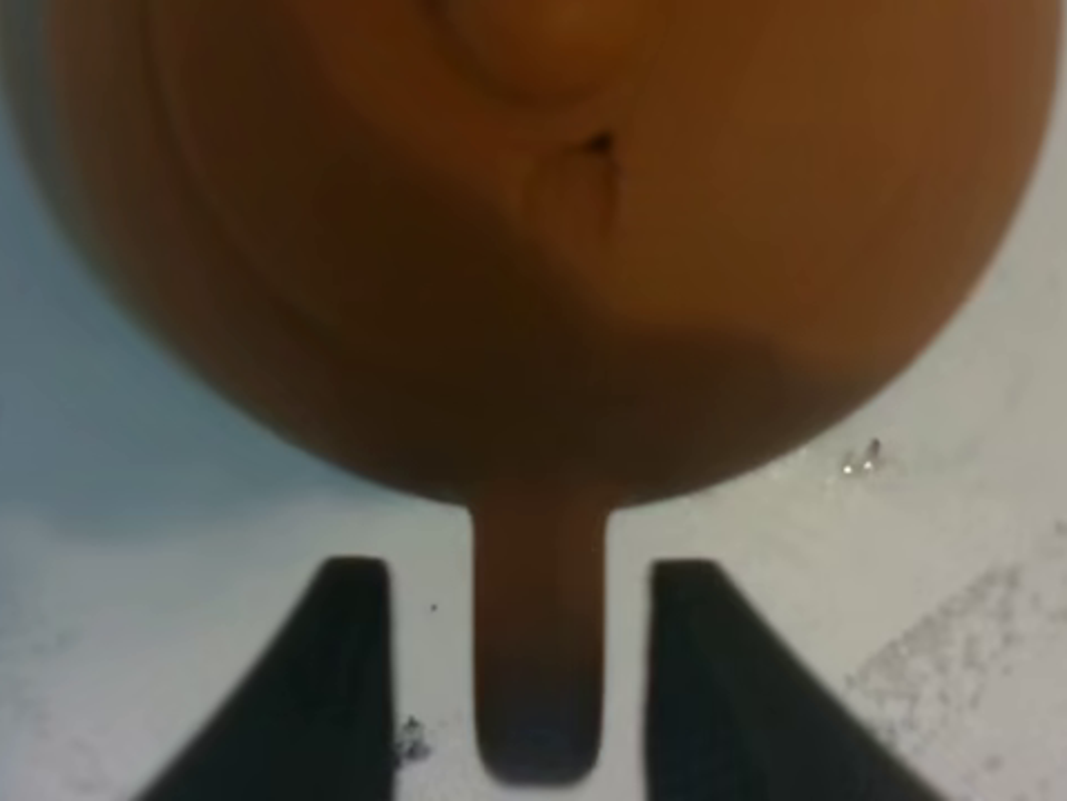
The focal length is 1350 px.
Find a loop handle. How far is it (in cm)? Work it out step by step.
Location: (545, 645)
Edges: (473, 638), (603, 643)
Apparent span = √((603 − 473)² + (643 − 638)²) = 130 px
True span ≈ 1.0 cm
Distance = focal length × true span / apparent span = 1350 × 1.0 / 130 = 10.4 cm
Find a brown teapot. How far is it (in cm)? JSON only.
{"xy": [530, 65], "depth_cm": 8.8}
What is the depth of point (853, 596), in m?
0.17
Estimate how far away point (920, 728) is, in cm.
17.6
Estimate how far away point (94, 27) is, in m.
0.10
